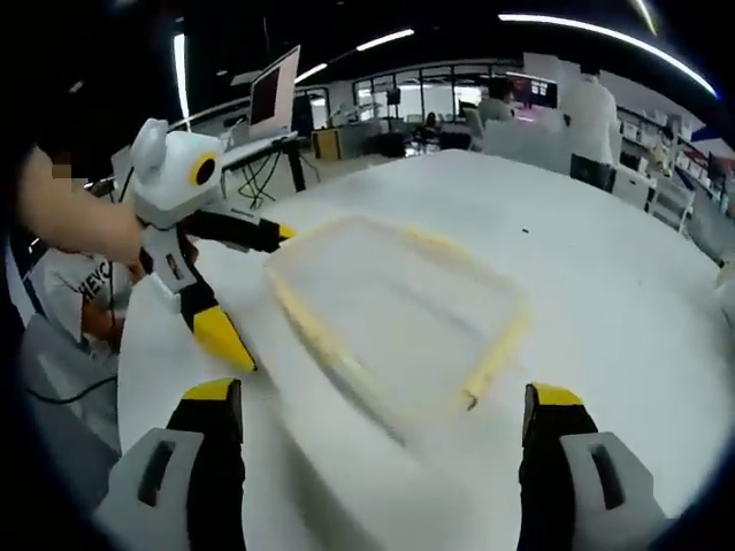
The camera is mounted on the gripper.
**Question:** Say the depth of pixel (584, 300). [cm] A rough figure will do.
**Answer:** Maybe 19 centimeters.

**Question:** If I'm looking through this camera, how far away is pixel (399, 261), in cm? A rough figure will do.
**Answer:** Roughly 28 centimeters from the viewpoint.

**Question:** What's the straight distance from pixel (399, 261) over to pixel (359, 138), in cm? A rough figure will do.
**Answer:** Estimated: 469 centimeters.

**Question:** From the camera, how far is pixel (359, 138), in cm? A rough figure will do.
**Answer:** It's about 417 centimeters away.

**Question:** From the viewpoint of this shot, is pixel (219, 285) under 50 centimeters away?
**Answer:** yes

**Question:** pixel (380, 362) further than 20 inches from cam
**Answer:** no

